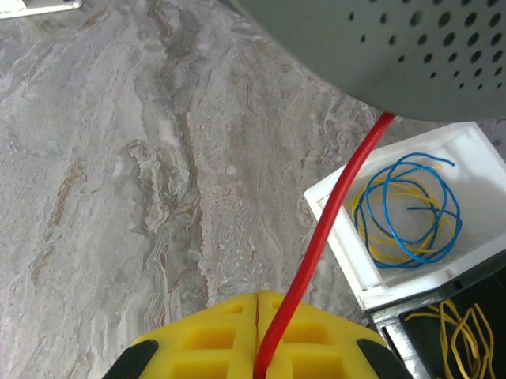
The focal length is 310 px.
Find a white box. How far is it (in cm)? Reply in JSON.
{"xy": [477, 181], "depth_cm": 31.6}
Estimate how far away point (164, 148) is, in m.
0.332
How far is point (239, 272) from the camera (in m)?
0.296
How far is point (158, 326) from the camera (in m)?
0.267
